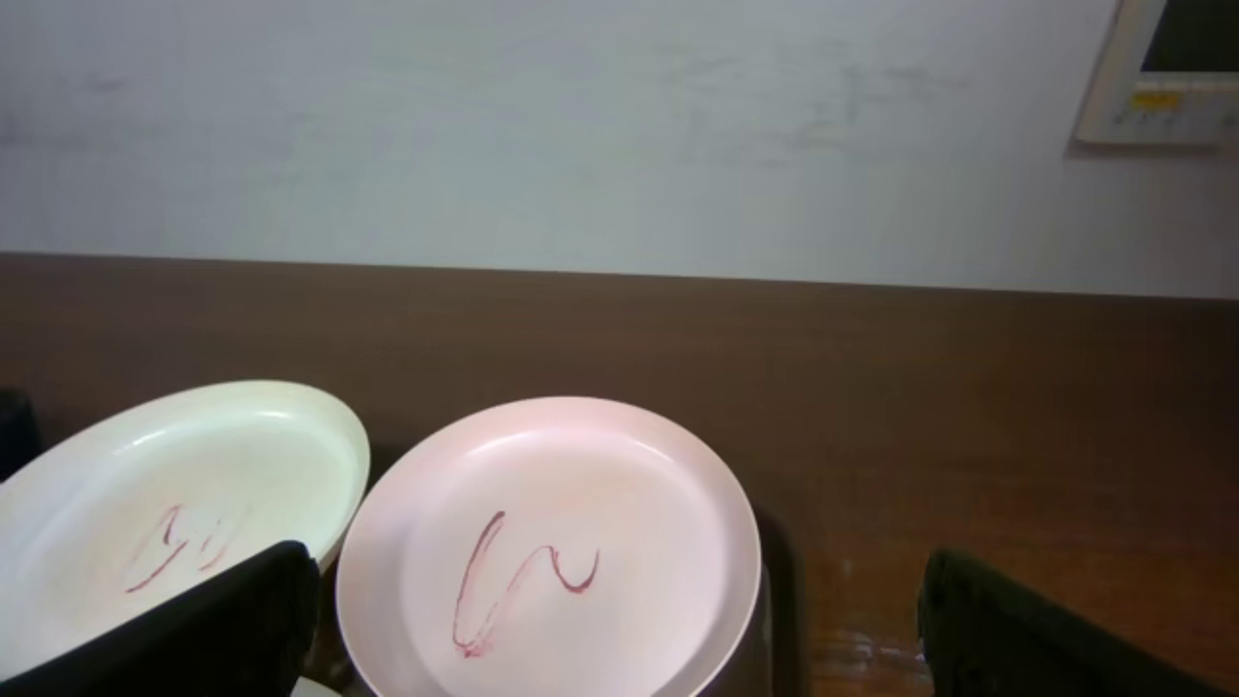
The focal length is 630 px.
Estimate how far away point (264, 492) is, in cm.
33.4
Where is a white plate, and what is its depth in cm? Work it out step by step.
Position in the image: (552, 552)
Edge pixels: (345, 547), (757, 547)
Span in the image = 757 − 345 = 412 px
True span ≈ 18.1 cm
Distance = focal length × true span / span in the image = 630 × 18.1 / 412 = 27.7 cm
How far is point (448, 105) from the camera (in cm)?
52.3
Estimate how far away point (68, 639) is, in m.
0.260
